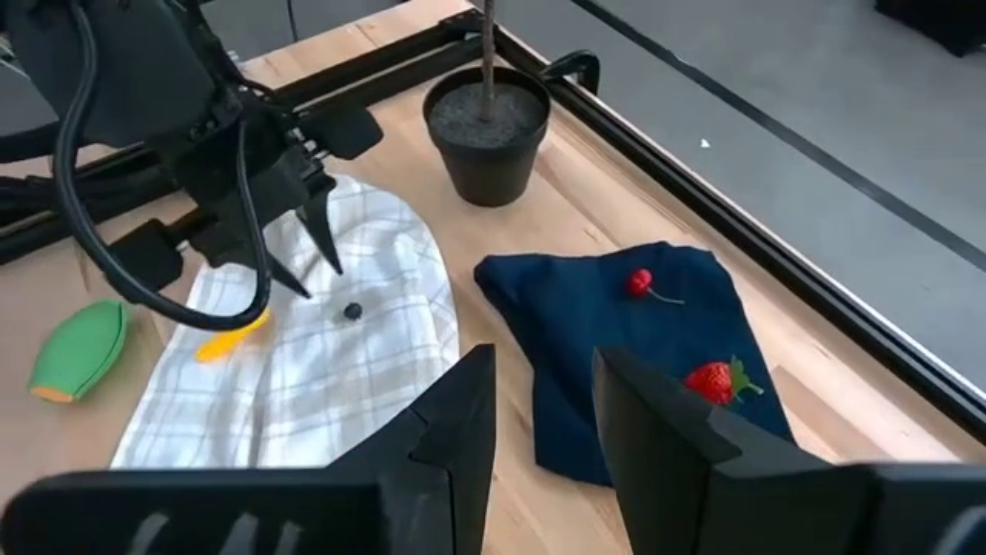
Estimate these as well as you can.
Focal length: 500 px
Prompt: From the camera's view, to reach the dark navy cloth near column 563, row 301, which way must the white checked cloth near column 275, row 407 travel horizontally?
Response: right

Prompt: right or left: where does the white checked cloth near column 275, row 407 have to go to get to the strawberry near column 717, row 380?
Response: right

